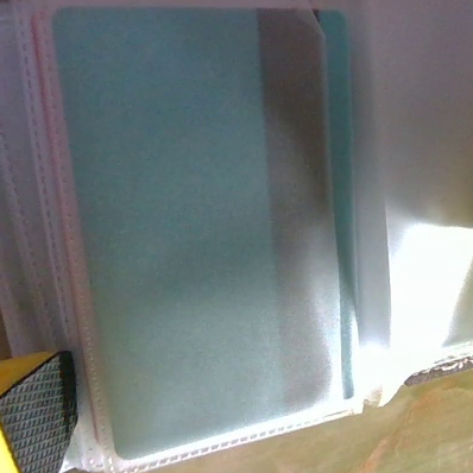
Measuring in pixels up from the bottom edge of the photo, is the frosted sleeves at [440, 120] at a greater height than the teal card at [180, 227]?
yes

If someone pokes the left side of the frosted sleeves at [440, 120] from the camera's perspective, does it slide farther or closer with respect to the teal card at [180, 227]?
farther

Would the horizontal pixel coordinate of the centre be smaller than that of the frosted sleeves at [440, 120]?
yes

